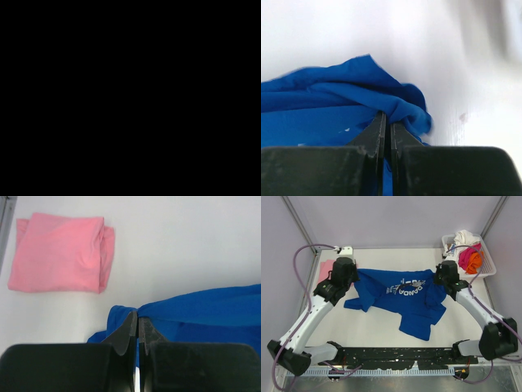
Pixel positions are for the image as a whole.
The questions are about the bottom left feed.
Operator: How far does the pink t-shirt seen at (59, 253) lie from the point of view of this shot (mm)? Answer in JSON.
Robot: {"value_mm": 446}
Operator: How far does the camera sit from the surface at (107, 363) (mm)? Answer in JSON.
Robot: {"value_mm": 34}
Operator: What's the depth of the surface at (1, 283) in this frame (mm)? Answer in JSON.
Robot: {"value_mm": 460}
